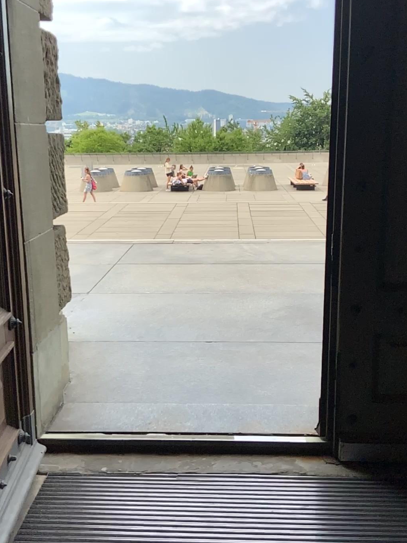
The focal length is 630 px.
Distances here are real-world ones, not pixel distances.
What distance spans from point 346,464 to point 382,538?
0.51m

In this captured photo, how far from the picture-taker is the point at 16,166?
101 inches

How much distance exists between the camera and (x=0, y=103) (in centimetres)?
238

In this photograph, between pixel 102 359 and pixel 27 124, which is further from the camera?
pixel 102 359

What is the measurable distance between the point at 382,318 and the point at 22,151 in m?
1.69

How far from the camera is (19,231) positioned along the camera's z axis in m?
2.61

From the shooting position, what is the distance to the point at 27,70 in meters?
2.72

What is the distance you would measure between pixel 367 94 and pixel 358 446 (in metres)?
1.51

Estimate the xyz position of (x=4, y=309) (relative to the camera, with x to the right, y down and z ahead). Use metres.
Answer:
(-0.78, 0.15, 2.46)

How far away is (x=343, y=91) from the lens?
2539 mm

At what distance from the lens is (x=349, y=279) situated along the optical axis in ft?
8.89

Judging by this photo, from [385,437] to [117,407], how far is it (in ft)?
4.45

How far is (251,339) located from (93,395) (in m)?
1.35

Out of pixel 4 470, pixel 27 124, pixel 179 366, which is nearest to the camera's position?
pixel 4 470

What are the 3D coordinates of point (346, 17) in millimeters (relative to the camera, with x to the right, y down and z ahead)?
(557, -989, 2458)

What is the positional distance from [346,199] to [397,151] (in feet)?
0.90

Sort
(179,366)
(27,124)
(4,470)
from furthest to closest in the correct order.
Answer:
(179,366)
(27,124)
(4,470)

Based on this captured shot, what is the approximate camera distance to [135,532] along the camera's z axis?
2355 millimetres

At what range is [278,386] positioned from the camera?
11.7 ft

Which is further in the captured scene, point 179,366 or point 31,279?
point 179,366

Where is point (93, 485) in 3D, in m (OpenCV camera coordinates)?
(-0.46, 0.89, 2.66)

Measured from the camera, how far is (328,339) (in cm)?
278

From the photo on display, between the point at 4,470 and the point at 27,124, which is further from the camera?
the point at 27,124
